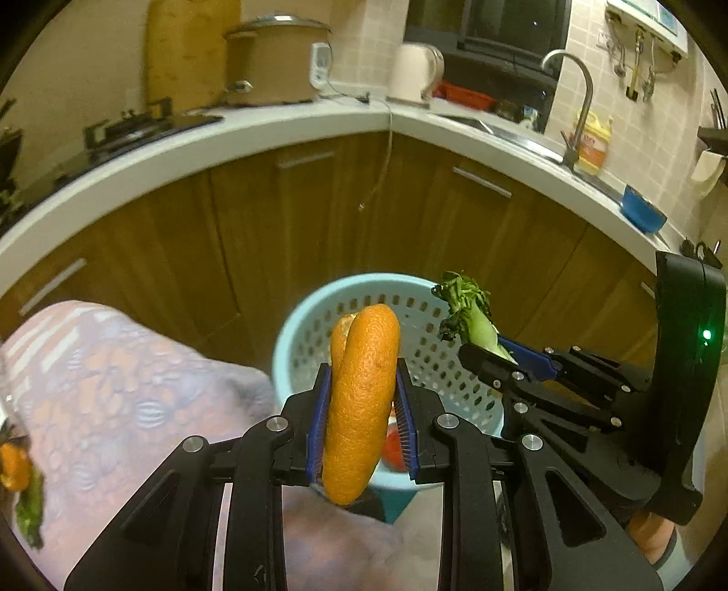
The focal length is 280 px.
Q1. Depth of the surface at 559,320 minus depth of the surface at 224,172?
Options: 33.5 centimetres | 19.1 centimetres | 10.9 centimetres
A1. 19.1 centimetres

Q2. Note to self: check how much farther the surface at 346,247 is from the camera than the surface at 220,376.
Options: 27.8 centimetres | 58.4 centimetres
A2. 58.4 centimetres

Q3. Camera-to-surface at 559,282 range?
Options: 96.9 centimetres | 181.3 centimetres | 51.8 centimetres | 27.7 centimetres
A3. 51.8 centimetres

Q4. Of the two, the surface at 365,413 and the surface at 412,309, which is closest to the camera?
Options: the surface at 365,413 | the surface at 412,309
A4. the surface at 365,413

